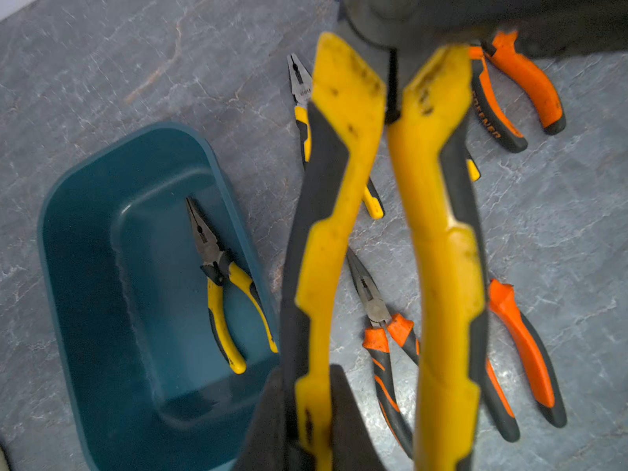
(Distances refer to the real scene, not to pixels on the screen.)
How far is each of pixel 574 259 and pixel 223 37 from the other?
0.393 meters

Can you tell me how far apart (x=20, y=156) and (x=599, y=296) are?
60.3 centimetres

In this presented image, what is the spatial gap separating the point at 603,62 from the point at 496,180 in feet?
0.444

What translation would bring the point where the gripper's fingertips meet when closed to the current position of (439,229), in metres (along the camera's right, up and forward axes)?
(0.032, 0.050, -0.038)

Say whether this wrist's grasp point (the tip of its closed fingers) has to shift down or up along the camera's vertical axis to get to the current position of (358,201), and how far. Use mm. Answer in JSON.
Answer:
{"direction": "up", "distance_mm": 57}

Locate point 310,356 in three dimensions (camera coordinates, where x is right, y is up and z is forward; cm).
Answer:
(-0.1, -2.7, 6.4)

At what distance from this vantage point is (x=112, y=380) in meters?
0.214

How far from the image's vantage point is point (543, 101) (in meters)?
0.234

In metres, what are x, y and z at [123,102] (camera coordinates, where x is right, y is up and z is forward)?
(-0.222, 0.145, 0.293)

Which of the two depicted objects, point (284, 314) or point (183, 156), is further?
point (183, 156)

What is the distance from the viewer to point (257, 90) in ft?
0.907

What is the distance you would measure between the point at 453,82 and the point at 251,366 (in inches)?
9.77

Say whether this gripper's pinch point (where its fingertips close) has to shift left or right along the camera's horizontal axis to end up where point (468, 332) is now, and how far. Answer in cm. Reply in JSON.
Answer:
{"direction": "right", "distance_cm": 3.9}

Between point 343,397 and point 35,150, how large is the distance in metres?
0.435

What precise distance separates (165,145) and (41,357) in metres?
0.256

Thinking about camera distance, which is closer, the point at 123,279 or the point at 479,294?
the point at 479,294

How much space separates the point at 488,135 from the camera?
24.8 centimetres

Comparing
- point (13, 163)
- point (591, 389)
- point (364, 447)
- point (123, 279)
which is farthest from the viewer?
point (13, 163)

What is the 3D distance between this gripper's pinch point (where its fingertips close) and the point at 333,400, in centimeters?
3.2

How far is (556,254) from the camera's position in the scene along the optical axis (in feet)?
0.757

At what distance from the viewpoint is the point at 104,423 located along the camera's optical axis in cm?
19.6

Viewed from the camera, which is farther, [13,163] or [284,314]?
[13,163]

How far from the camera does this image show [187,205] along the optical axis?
255mm

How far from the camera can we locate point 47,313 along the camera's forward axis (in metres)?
0.271

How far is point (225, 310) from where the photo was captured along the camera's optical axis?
9.78 inches

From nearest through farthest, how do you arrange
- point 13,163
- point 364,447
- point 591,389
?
point 364,447 < point 591,389 < point 13,163

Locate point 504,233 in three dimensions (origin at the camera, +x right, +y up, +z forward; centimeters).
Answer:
(16.2, 0.1, 23.6)
